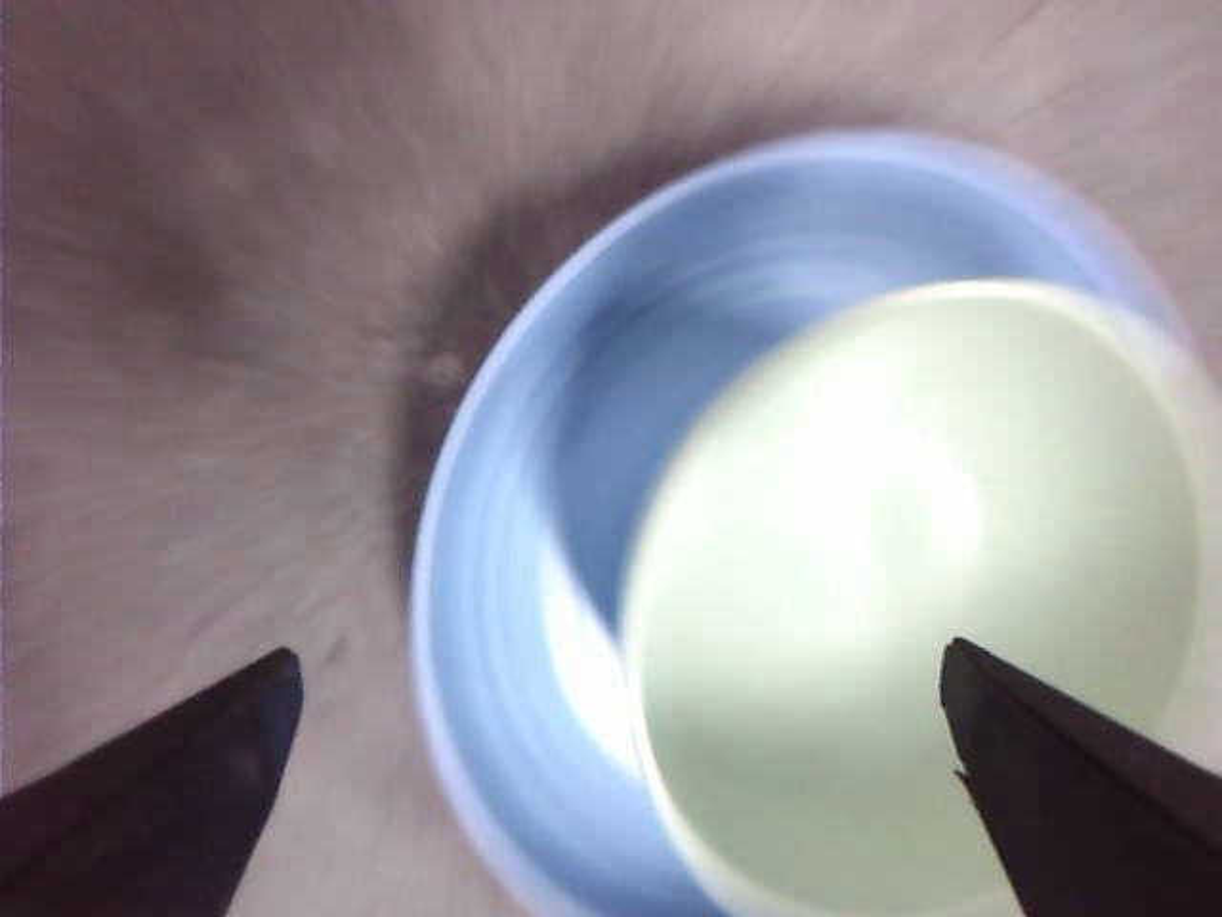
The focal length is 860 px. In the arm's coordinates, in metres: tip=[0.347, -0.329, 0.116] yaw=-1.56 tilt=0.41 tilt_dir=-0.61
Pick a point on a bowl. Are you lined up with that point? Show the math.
Bowl: pixel (898, 593)
Where the gripper would land: (544, 575)
Gap right in the image: about 0.095 m
Gap up in the image: about -0.010 m
Image right, in the arm's axes = (cos(yaw), sin(yaw)) = (cos(-1.56), sin(-1.56)) = (0.011, -1.000)
Image up, in the arm's axes = (-sin(yaw), cos(yaw)) = (1.000, 0.011)
Move = gap right * image right + gap up * image up = 0.095 * (0.011, -1.000) + (-0.010) * (1.000, 0.011) = (-0.009, -0.095) m
Target = tip + move = (0.347, -0.329) + (-0.009, -0.095) = (0.338, -0.424) m
Distance to move = sqrt((-0.009)^2 + (-0.095)^2) = 0.095 m
Lined up (within 0.02 m)? 0.095 >= 0.02, so no
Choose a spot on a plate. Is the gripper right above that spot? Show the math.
Plate: pixel (506, 574)
Where the gripper would land: (544, 575)
Gap right in the image: about -0.009 m
Gap up in the image: about 0.001 m
Image right, in the arm's axes = (cos(yaw), sin(yaw)) = (cos(-1.56), sin(-1.56)) = (0.011, -1.000)
Image up, in the arm's axes = (-sin(yaw), cos(yaw)) = (1.000, 0.011)
Move = gap right * image right + gap up * image up = -0.009 * (0.011, -1.000) + 0.001 * (1.000, 0.011) = (0.001, 0.009) m
Target = tip + move = (0.347, -0.329) + (0.001, 0.009) = (0.348, -0.320) m
Distance to move = sqrt(0.001^2 + 0.009^2) = 0.009 m
Lined up (within 0.02 m)? 0.009 < 0.02, so yes
